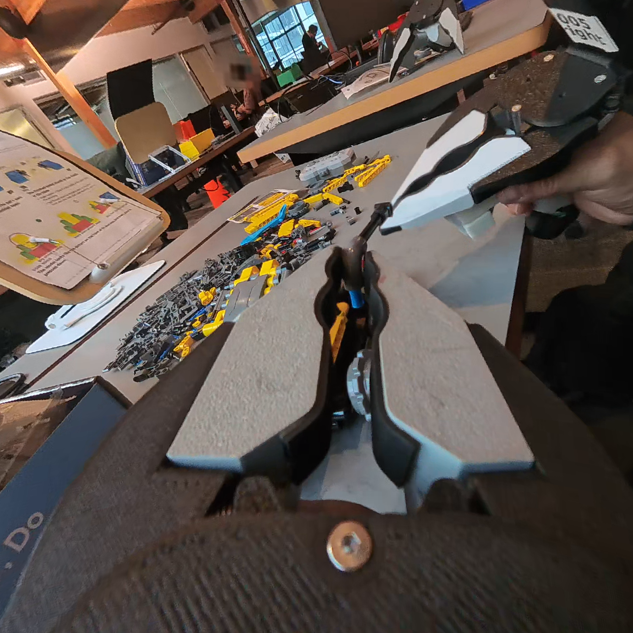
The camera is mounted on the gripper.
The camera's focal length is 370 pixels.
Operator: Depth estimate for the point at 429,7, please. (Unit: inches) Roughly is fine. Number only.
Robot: 25
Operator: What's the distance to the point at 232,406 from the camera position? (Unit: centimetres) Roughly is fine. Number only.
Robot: 8
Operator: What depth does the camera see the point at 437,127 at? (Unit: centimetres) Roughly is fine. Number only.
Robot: 62
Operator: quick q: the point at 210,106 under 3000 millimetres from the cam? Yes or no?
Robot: No
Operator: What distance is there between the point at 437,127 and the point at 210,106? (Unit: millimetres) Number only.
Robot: 4554
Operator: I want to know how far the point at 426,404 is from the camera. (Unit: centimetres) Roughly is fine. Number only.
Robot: 7
